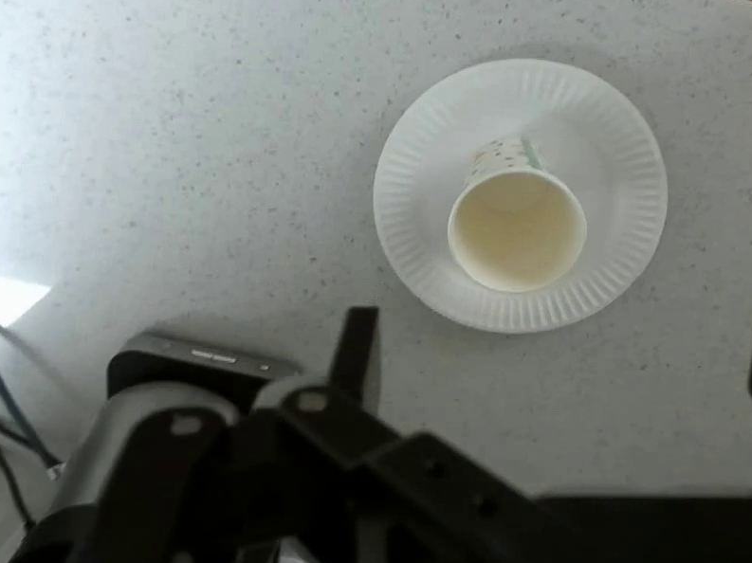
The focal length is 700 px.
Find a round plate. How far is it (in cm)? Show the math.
Pixel: (529, 98)
Edges: (374, 196), (667, 196)
Span in the image = 667 - 374 = 293 px
True span: about 22.3 cm
Distance from the camera = focal length * true span / span in the image = 700 * 22.3 / 293 = 53.3 cm
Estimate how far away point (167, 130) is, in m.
0.533
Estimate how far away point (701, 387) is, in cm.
62.5
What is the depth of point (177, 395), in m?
0.631
